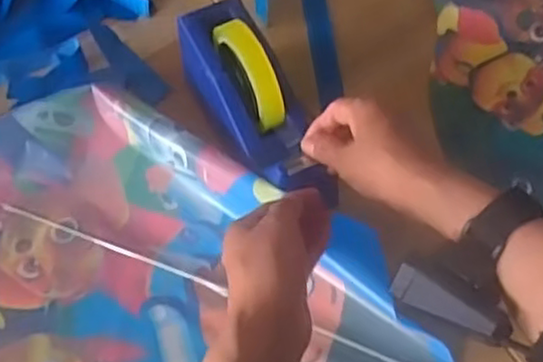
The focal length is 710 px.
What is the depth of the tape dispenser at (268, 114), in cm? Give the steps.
Edge pixels: (220, 0), (333, 206)
Real size ≈ 20.5 cm
Apparent size = sqrt((333 - 220)^2 + (206 - 0)^2) = 235 px
Distance from the camera = focal length * real size / apparent size = 710 * 20.5 / 235 = 61.9 cm
